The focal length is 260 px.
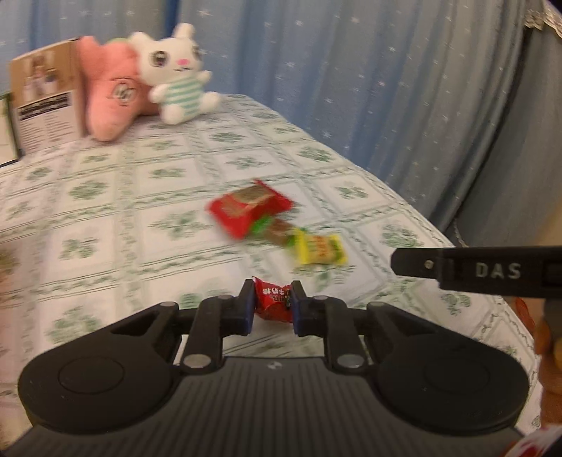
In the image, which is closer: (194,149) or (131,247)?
(131,247)

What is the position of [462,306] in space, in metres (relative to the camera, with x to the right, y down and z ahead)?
(0.178, 0.080, 0.192)

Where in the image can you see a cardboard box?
[45, 108]

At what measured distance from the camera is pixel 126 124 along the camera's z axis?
0.368m

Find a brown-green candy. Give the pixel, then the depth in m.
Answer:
(278, 229), 0.228 m

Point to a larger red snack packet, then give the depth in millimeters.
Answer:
(249, 207), 222 millimeters

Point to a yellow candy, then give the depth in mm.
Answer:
[320,249], 211 mm

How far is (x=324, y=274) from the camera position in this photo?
211 millimetres

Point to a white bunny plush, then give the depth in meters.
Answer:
(173, 71), 0.353 meters

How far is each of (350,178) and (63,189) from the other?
37.3 centimetres

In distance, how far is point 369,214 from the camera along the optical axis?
0.283m

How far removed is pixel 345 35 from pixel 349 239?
0.659 m

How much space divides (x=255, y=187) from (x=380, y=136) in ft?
2.660

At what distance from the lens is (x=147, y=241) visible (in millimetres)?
210

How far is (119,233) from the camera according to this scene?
210 millimetres

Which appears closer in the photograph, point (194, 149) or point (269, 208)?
point (269, 208)

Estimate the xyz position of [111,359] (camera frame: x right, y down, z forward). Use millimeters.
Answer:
(-43, 37, 53)

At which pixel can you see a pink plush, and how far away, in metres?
(112, 93), 0.339 metres

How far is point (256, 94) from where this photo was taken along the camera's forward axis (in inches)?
26.81

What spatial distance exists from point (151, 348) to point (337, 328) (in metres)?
0.057

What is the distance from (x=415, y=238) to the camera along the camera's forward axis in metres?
0.259

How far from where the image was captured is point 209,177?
0.961 feet

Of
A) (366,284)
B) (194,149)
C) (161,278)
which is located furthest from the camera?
(194,149)
